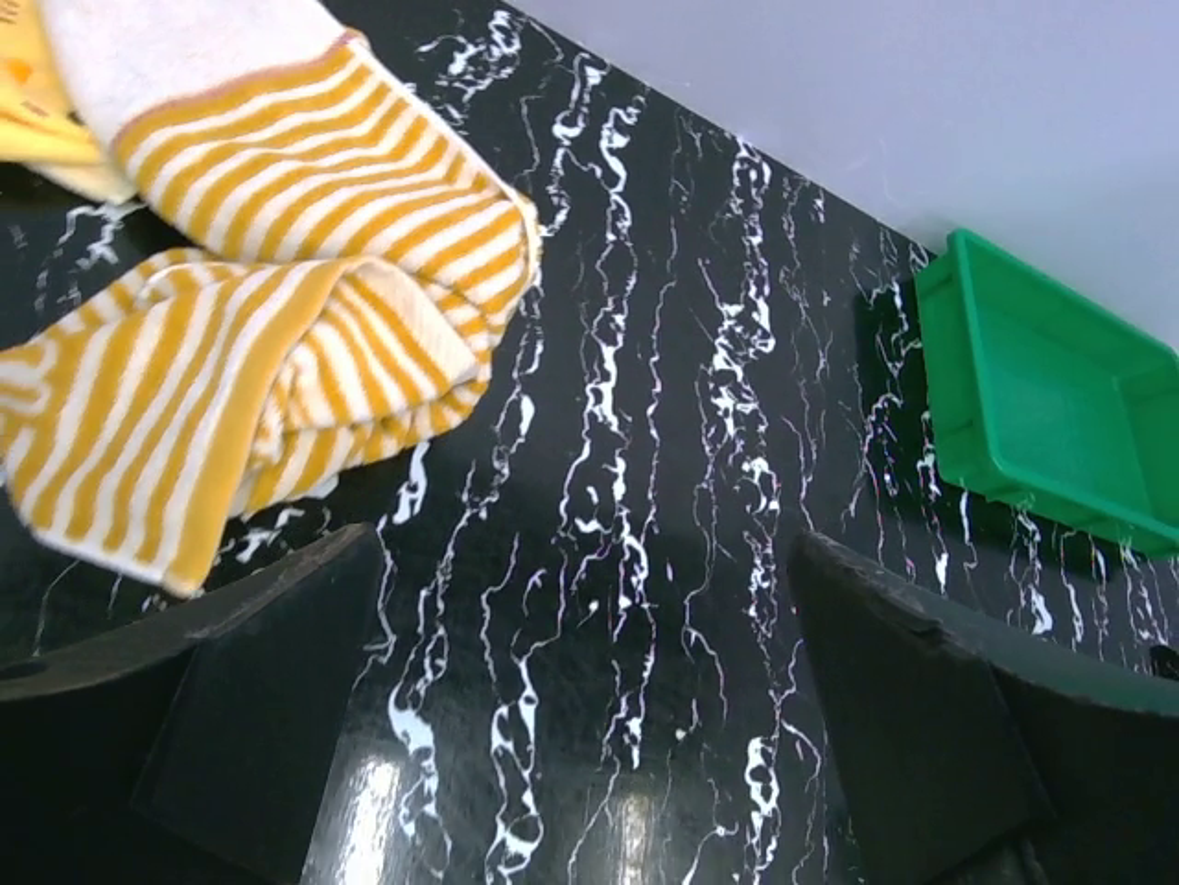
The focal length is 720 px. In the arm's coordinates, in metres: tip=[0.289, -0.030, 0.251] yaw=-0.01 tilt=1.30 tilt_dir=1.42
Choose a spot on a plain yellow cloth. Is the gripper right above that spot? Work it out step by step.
Plain yellow cloth: pixel (34, 126)
Where the gripper would land: (352, 660)
Gap right in the picture ≈ -0.184 m
Gap up in the picture ≈ 0.229 m
Picture right, in the arm's axes = (cos(yaw), sin(yaw)) = (cos(-0.01), sin(-0.01)) = (1.000, -0.010)
Picture up, in the arm's axes = (-sin(yaw), cos(yaw)) = (0.010, 1.000)
Move = gap right × picture right + gap up × picture up = -0.184 × (1.000, -0.010) + 0.229 × (0.010, 1.000) = (-0.182, 0.231) m
New position = tip + move = (0.289, -0.030) + (-0.182, 0.231) = (0.107, 0.201) m
Length of the move = √((-0.182)² + 0.231²) = 0.294 m
Lined up (within 0.02 m)? 0.294 ≥ 0.02, so no
